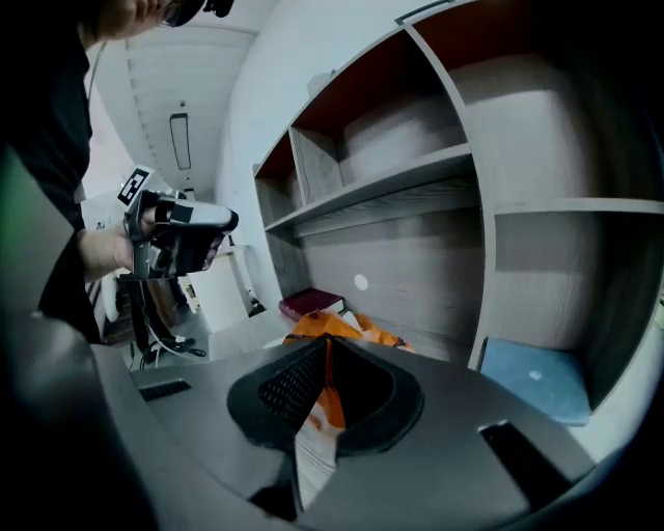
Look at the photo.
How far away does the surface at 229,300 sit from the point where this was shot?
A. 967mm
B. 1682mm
A
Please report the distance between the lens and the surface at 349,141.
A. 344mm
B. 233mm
A
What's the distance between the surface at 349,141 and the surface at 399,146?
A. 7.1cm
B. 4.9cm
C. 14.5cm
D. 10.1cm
C
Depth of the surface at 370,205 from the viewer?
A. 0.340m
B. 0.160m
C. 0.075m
A
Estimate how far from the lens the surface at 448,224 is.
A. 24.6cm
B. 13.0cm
A
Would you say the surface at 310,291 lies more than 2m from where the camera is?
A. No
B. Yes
A
